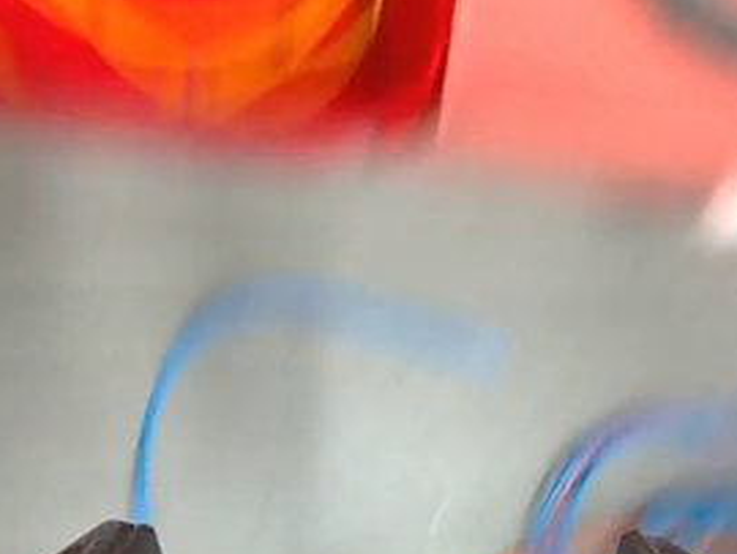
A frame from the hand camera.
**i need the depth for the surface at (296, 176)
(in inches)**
11.4 inches or so.

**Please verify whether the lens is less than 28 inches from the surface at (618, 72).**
Yes.

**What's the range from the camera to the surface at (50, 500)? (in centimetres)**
26.8 centimetres, roughly.

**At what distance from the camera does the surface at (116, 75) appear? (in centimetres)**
It's 27.5 centimetres away.

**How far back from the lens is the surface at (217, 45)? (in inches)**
Depth: 11.1 inches.

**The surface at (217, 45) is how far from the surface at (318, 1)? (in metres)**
About 0.029 metres, straight-line.

